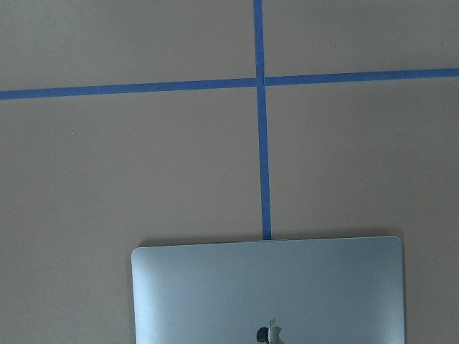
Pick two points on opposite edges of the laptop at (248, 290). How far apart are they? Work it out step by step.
Real size ≈ 30.8 cm
Edge pixels: (133, 290), (403, 290)
Apparent size = 403 − 133 = 270 px
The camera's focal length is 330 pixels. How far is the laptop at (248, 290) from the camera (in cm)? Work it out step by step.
Depth = focal length × real size / apparent size = 330 × 30.8 / 270 = 37.6 cm
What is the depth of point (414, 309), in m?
0.39
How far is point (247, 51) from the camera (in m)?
0.38
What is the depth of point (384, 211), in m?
0.38
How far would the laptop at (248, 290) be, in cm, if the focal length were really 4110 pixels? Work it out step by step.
Depth = focal length × real size / apparent size = 4110 × 30.8 / 270 = 468.8 cm
